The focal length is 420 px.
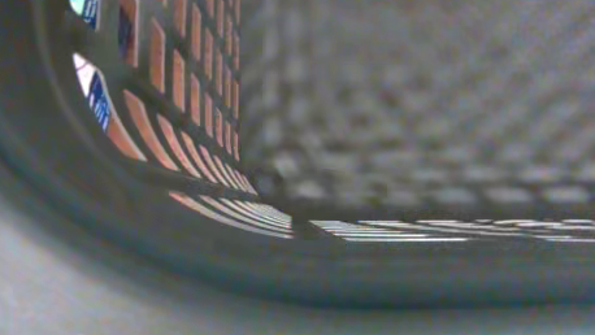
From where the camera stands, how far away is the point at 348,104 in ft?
0.998

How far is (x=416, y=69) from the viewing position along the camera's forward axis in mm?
312

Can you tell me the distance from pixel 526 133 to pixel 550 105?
2.8 centimetres

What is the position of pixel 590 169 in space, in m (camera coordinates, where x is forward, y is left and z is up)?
(0.303, -0.199, -0.001)

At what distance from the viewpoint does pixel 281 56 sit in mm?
302

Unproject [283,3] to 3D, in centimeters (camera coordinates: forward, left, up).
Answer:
(31.5, 1.1, 12.4)

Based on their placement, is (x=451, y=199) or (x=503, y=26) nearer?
(x=451, y=199)

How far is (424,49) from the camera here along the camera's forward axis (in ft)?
1.036

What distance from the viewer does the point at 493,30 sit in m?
0.321

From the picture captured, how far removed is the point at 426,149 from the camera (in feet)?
0.991

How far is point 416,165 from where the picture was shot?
300 millimetres

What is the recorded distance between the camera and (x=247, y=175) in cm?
29.2

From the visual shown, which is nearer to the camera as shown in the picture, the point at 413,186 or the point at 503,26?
the point at 413,186

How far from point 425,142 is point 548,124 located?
0.088 metres

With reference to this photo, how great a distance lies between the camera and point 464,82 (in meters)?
0.312

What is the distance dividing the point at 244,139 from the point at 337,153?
0.065 m

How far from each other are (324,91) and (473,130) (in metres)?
0.108

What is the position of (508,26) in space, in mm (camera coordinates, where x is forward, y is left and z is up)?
(322, -157, 105)

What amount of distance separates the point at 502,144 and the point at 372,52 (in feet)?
0.365

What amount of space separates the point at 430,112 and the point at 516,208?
8.6 centimetres
